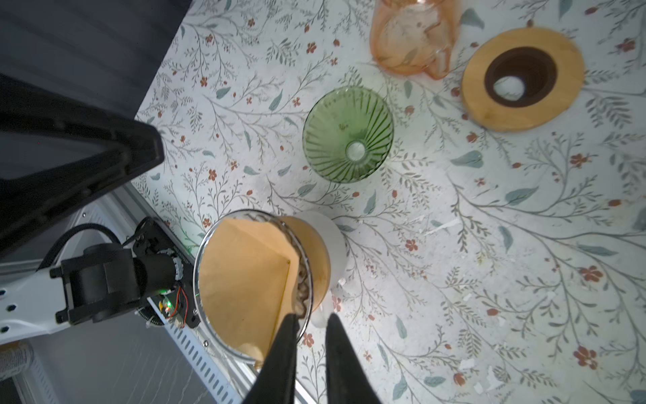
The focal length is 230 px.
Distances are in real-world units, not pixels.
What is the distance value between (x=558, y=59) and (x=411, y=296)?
10.76 inches

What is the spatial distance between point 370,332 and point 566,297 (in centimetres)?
20.2

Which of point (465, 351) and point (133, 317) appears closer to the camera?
point (465, 351)

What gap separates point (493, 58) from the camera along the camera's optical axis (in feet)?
0.794

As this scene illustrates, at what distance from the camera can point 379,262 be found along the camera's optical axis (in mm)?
290

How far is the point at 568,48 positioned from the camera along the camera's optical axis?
0.724 feet

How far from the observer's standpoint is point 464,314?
0.838 feet

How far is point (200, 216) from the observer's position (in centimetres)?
39.4

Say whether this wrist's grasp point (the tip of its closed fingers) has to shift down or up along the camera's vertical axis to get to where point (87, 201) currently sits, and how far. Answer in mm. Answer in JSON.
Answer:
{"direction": "up", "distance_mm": 49}

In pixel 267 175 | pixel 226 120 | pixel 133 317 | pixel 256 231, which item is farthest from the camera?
pixel 133 317

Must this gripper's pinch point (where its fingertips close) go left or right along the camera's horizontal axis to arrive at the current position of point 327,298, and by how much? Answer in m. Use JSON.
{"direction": "right", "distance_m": 0.022}

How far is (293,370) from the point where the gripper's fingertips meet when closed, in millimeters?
20

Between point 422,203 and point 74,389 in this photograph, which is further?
point 74,389

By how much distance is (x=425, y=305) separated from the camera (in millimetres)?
269

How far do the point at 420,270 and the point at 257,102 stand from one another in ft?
1.087

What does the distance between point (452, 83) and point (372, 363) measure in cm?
34.0

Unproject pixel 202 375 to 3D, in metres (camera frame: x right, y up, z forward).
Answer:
(-0.177, -0.271, 0.367)

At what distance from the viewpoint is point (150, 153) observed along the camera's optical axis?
0.104 meters

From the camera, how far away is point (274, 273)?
0.741ft

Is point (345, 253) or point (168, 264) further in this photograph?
point (168, 264)

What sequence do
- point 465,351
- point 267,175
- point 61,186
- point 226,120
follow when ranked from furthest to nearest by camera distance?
point 226,120
point 267,175
point 465,351
point 61,186

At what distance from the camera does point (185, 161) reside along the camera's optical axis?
1.362 ft

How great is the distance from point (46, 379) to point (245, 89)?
2.464ft

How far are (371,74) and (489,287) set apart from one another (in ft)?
0.927

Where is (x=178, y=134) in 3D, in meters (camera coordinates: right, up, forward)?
(-0.251, 0.110, 0.425)

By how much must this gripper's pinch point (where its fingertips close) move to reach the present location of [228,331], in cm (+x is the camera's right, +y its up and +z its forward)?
(-6.5, -5.0, 8.6)

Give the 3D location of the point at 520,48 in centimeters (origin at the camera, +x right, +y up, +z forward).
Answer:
(21.7, 14.4, 23.5)
